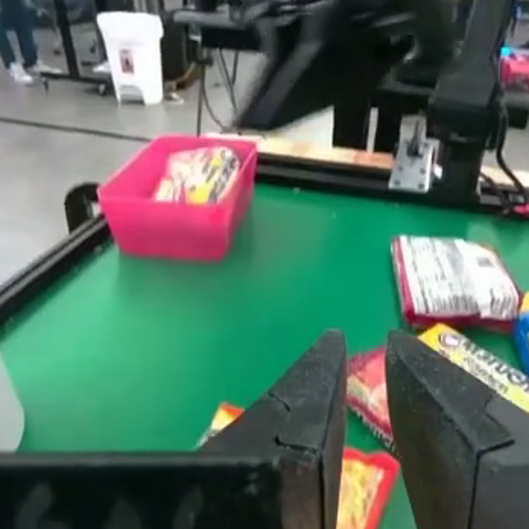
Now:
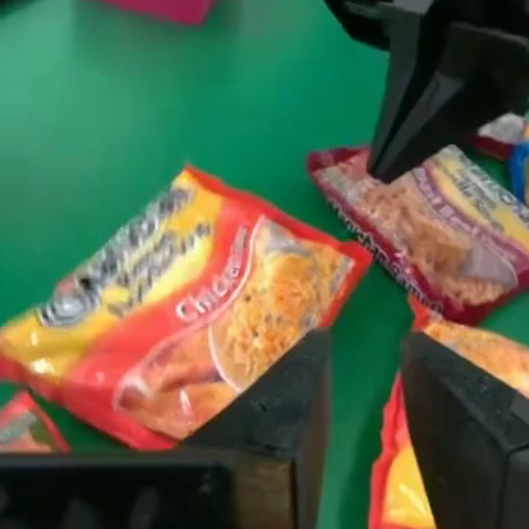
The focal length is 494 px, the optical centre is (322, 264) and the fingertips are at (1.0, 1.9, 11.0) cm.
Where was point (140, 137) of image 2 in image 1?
[177, 369]
